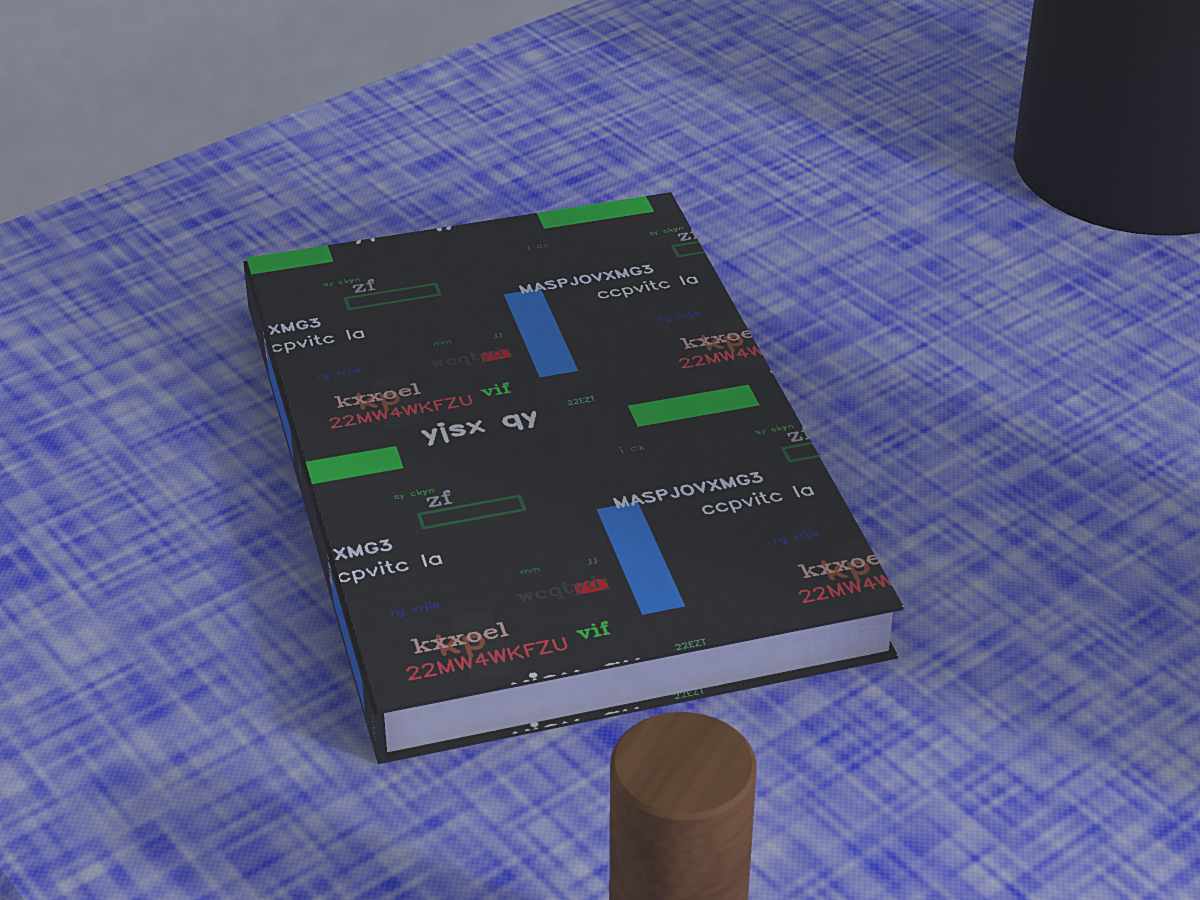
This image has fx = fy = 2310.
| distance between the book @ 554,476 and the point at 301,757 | 9.3 cm |
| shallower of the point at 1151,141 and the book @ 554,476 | The book @ 554,476 |
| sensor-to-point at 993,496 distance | 56.0 cm |
